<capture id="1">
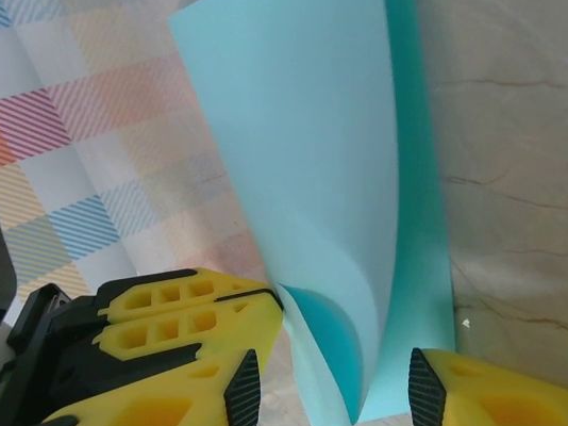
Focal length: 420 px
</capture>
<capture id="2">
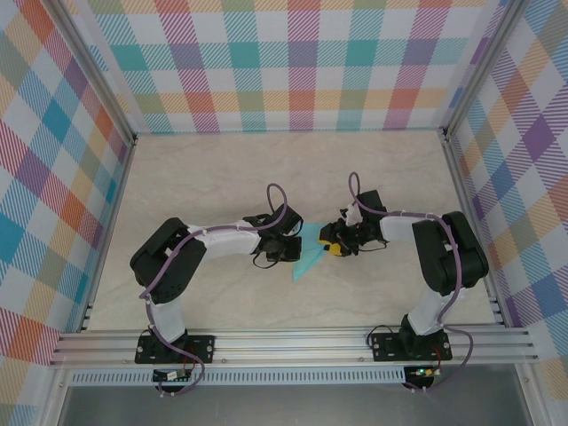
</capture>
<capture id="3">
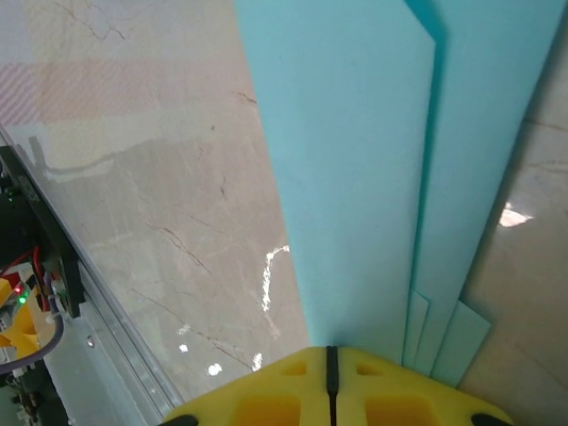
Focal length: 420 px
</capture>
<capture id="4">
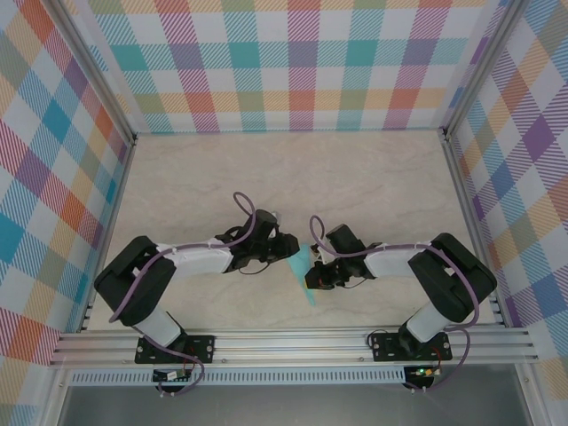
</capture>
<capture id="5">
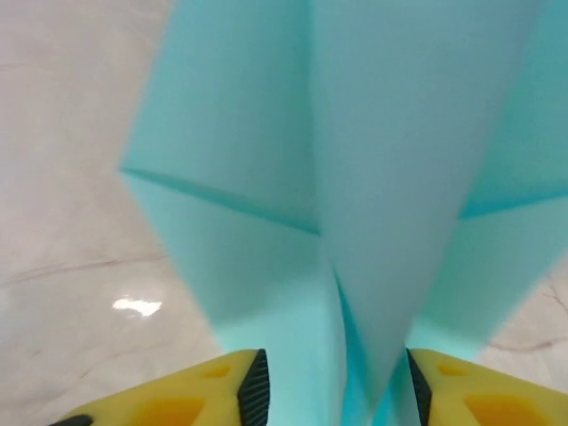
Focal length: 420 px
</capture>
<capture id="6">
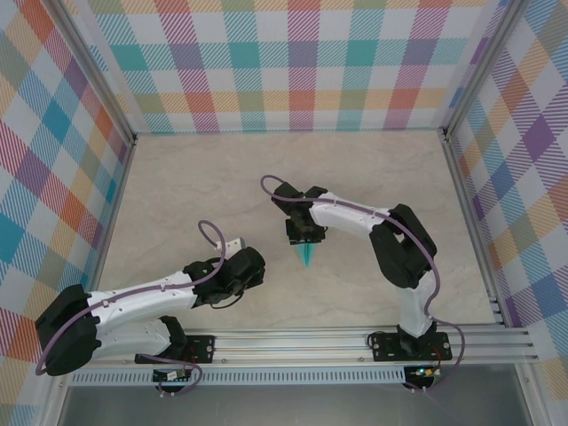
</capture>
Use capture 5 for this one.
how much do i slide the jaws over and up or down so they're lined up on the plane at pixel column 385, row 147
0.012 m right; 0.042 m up
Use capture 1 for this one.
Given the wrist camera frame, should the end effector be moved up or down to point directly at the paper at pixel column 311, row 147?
up
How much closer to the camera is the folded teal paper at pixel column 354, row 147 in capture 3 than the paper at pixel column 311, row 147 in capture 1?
0.033 m
